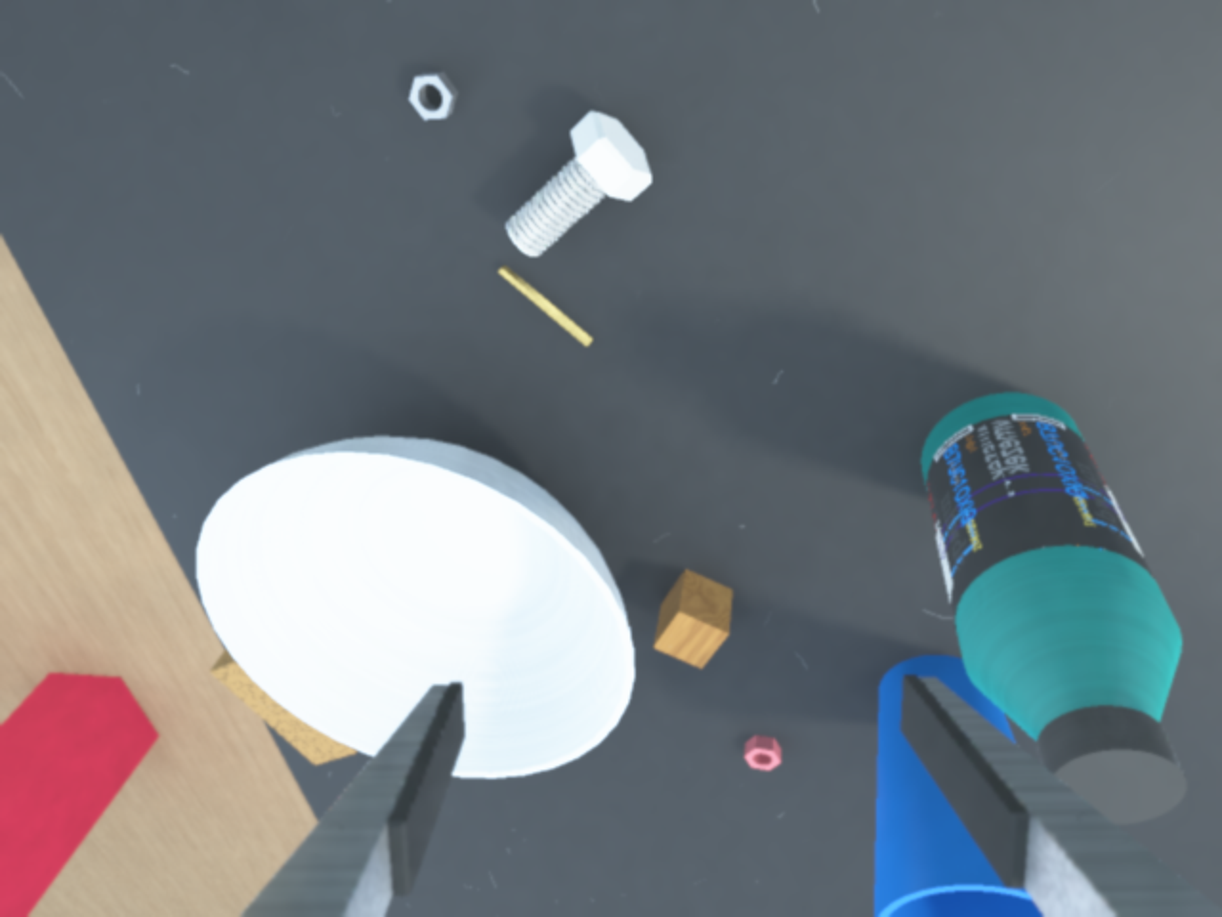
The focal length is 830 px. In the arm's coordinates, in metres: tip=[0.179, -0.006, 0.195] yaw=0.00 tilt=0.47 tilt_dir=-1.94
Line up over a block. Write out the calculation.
Block: at (694, 619)
Going straight down, the gripper lands at: (740, 269)
Gap right in the picture ≈ -0.008 m
Gap up in the picture ≈ -0.148 m
Picture right, in the arm's axes = (cos(yaw), sin(yaw)) = (cos(0.00), sin(0.00)) = (1.000, 0.000)
Picture up, in the arm's axes = (-sin(yaw), cos(yaw)) = (0.000, 1.000)
Move = gap right × picture right + gap up × picture up = -0.008 × (1.000, 0.000) + (-0.148) × (0.000, 1.000) = (-0.008, -0.148) m
Goal = tip + move = (0.179, -0.006) + (-0.008, -0.148) = (0.171, -0.154) m
Distance to move = √((-0.008)² + (-0.148)²) = 0.148 m
Lined up already (within 0.02 m)? 0.148 ≥ 0.02, so no
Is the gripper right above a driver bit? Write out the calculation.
Driver bit: at (545, 304)
Going straight down, the gripper lands at: (740, 269)
Gap right in the picture ≈ -0.071 m
Gap up in the picture ≈ -0.016 m
Picture right, in the arm's axes = (cos(yaw), sin(yaw)) = (cos(0.00), sin(0.00)) = (1.000, 0.000)
Picture up, in the arm's axes = (-sin(yaw), cos(yaw)) = (0.000, 1.000)
Move = gap right × picture right + gap up × picture up = -0.071 × (1.000, 0.000) + (-0.016) × (0.000, 1.000) = (-0.071, -0.016) m
Goal = tip + move = (0.179, -0.006) + (-0.071, -0.016) = (0.108, -0.022) m
Distance to move = √((-0.071)² + (-0.016)²) = 0.073 m
Lined up (within 0.02 m)? 0.073 ≥ 0.02, so no
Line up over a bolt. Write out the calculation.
Bolt: at (583, 182)
Going straight down, the gripper lands at: (740, 269)
Gap right in the picture ≈ -0.051 m
Gap up in the picture ≈ 0.034 m
Picture right, in the arm's axes = (cos(yaw), sin(yaw)) = (cos(0.00), sin(0.00)) = (1.000, 0.000)
Picture up, in the arm's axes = (-sin(yaw), cos(yaw)) = (0.000, 1.000)
Move = gap right × picture right + gap up × picture up = -0.051 × (1.000, 0.000) + 0.034 × (0.000, 1.000) = (-0.051, 0.034) m
Goal = tip + move = (0.179, -0.006) + (-0.051, 0.034) = (0.128, 0.028) m
Distance to move = √((-0.051)² + 0.034²) = 0.061 m
Lined up already (within 0.02 m)? 0.061 ≥ 0.02, so no
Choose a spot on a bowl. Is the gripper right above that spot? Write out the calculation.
Bowl: at (419, 600)
Going straight down, the gripper lands at: (740, 269)
Gap right in the picture ≈ -0.146 m
Gap up in the picture ≈ -0.179 m
Picture right, in the arm's axes = (cos(yaw), sin(yaw)) = (cos(0.00), sin(0.00)) = (1.000, 0.000)
Picture up, in the arm's axes = (-sin(yaw), cos(yaw)) = (0.000, 1.000)
Move = gap right × picture right + gap up × picture up = -0.146 × (1.000, 0.000) + (-0.179) × (0.000, 1.000) = (-0.146, -0.179) m
Goal = tip + move = (0.179, -0.006) + (-0.146, -0.179) = (0.033, -0.185) m
Distance to move = √((-0.146)² + (-0.179)²) = 0.231 m
Lined up (within 0.02 m)? 0.231 ≥ 0.02, so no
